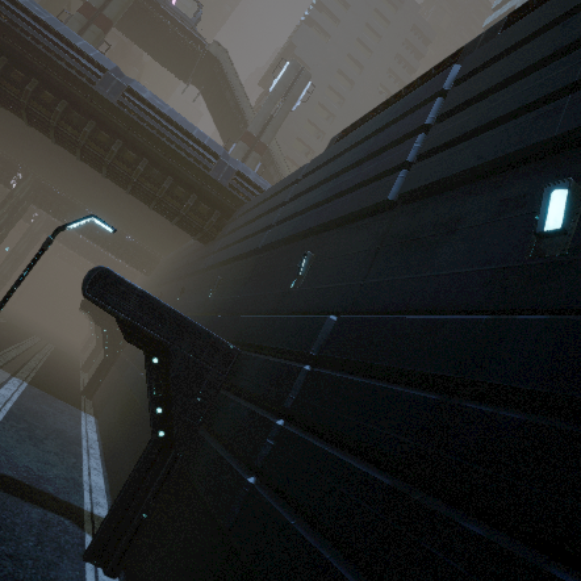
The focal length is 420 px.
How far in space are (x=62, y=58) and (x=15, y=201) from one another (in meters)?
23.8

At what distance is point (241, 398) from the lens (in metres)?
8.20

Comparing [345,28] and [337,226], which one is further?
[345,28]

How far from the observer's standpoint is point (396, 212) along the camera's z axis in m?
7.83

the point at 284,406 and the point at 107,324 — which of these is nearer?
the point at 284,406

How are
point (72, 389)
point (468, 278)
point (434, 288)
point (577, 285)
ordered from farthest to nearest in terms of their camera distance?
1. point (72, 389)
2. point (434, 288)
3. point (468, 278)
4. point (577, 285)

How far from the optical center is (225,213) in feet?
65.4

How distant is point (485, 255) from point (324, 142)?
51.3 metres

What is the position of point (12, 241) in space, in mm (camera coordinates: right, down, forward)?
(-45527, -8066, 64164)

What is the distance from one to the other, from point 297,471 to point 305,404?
0.98 m

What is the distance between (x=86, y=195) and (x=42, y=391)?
702 inches

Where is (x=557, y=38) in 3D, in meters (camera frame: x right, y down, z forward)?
(3.82, -3.64, 6.40)

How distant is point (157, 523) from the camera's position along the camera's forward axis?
27.5 ft

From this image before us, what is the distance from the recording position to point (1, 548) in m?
6.68

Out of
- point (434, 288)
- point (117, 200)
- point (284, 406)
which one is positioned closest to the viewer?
point (434, 288)

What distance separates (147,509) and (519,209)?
8179 mm

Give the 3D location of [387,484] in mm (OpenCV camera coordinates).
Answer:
(927, 1903, 4331)

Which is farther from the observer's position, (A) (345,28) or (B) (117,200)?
(A) (345,28)

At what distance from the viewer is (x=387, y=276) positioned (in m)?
6.83

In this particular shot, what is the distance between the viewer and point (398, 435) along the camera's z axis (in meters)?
4.56

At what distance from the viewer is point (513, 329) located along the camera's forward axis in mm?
4219

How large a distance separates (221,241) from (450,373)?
15.5m

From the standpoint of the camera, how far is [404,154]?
329 inches
